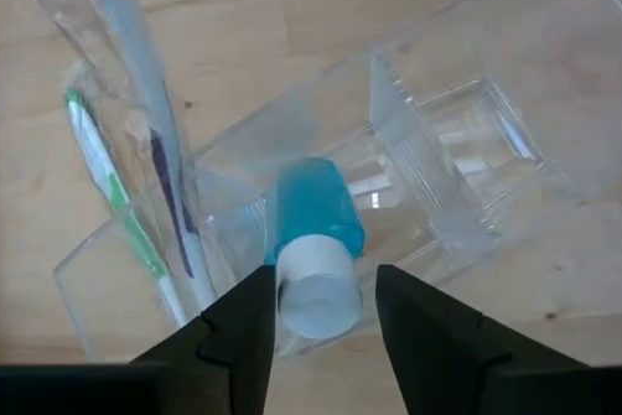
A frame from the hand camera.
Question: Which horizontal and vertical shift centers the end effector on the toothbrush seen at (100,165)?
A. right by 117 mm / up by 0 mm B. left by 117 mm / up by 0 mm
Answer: B. left by 117 mm / up by 0 mm

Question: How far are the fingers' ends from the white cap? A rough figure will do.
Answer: 13 mm.

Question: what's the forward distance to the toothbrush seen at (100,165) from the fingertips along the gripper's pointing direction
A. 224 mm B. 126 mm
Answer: B. 126 mm

